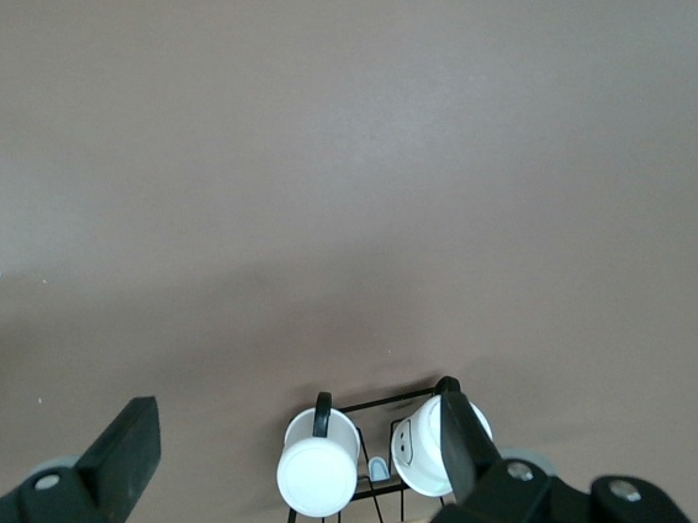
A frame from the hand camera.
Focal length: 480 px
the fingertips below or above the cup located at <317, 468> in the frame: above
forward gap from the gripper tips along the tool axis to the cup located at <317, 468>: 313 mm
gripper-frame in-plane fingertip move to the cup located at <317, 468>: 2 mm left; 230 mm down
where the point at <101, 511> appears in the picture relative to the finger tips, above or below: below
